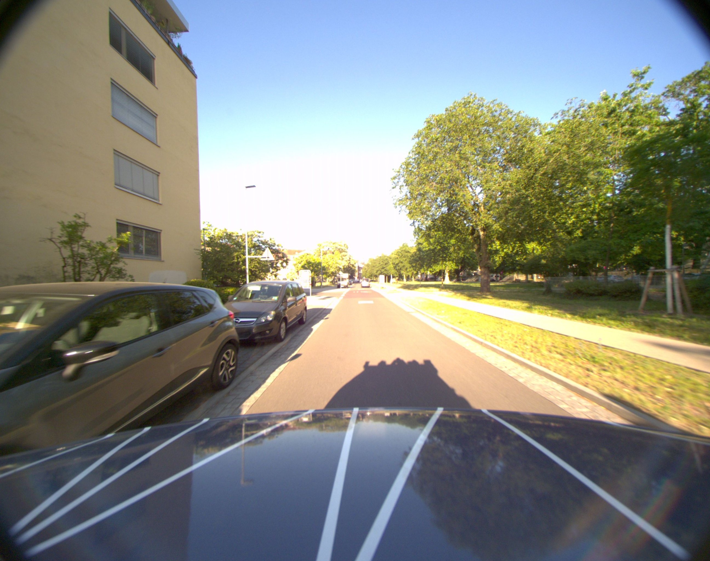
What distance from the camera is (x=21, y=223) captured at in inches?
281

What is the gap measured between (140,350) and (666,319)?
40.0 feet

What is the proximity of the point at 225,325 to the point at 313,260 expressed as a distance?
1755 inches

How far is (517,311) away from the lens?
11.0 m

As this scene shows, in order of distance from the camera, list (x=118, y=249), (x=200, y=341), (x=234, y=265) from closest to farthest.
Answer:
1. (x=200, y=341)
2. (x=118, y=249)
3. (x=234, y=265)

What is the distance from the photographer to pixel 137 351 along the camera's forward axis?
247cm

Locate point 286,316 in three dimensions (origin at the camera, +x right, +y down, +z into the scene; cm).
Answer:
(-191, 91, 683)

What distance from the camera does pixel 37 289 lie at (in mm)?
7479

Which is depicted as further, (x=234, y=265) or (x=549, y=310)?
(x=234, y=265)

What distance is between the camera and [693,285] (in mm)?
7415

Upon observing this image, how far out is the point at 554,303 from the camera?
12144 mm

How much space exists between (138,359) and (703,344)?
379 inches

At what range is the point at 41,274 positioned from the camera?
7585mm

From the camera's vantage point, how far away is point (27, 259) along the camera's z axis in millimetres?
7282

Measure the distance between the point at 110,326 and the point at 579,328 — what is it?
34.8ft

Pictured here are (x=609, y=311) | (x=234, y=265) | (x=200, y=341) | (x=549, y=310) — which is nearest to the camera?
(x=200, y=341)

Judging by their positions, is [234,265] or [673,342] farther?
[234,265]

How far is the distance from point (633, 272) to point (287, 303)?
39.0 metres

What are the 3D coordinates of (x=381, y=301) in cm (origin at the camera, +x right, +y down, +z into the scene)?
(195, 140, 1913)

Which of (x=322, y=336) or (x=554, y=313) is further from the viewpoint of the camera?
(x=554, y=313)

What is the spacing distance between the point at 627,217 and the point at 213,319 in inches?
870

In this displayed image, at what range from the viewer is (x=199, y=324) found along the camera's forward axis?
3.38m

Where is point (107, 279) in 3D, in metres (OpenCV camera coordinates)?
(-7.83, -0.13, 7.86)
